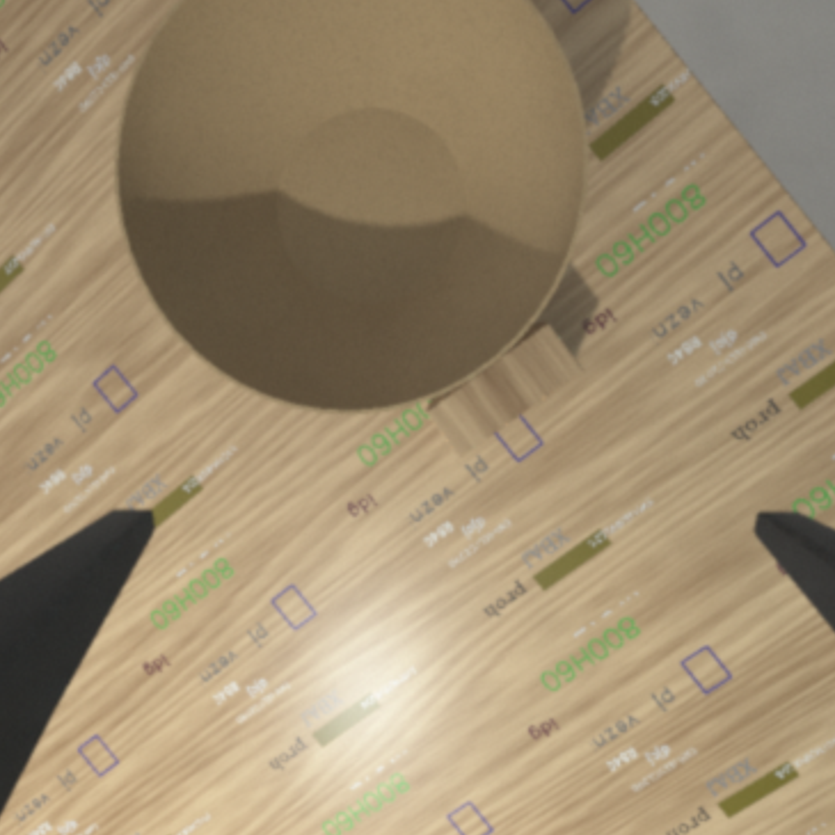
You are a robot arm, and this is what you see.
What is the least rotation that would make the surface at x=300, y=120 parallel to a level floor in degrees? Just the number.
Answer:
43
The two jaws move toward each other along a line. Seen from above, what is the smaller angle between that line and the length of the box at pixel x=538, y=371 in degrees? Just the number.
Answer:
37
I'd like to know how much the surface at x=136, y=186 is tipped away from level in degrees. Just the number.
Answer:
77
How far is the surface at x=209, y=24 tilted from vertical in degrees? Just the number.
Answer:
19
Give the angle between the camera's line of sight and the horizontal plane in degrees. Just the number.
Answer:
79
